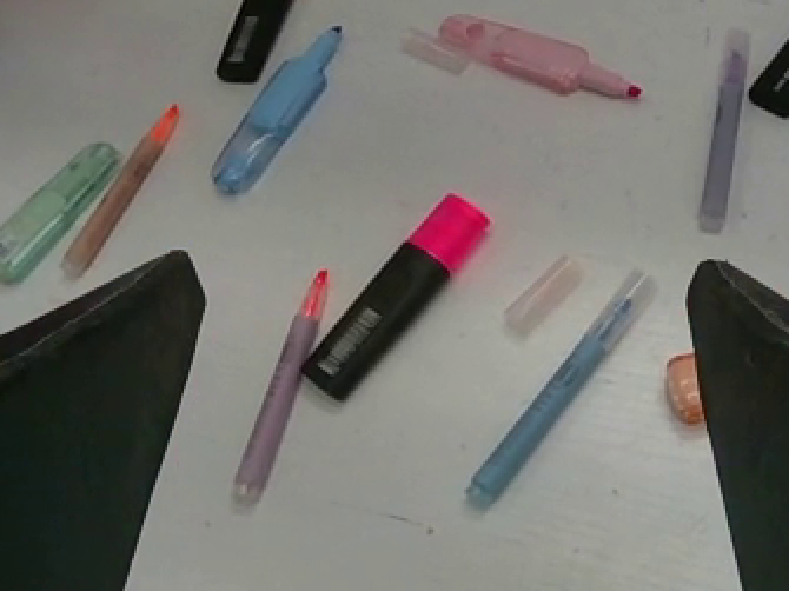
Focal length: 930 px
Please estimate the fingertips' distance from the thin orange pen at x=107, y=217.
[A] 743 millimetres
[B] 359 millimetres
B
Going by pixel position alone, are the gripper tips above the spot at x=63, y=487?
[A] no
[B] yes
B
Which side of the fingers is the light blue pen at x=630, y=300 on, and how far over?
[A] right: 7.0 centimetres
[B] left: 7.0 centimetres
A
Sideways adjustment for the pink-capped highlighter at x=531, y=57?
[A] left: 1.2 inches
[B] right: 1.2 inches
B
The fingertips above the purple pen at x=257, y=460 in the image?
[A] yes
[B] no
A
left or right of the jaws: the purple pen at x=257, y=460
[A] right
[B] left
B
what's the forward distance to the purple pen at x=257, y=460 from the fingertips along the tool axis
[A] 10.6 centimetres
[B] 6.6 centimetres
B
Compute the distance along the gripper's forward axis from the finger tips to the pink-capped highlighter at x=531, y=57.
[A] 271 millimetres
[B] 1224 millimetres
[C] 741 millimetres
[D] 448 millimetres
A
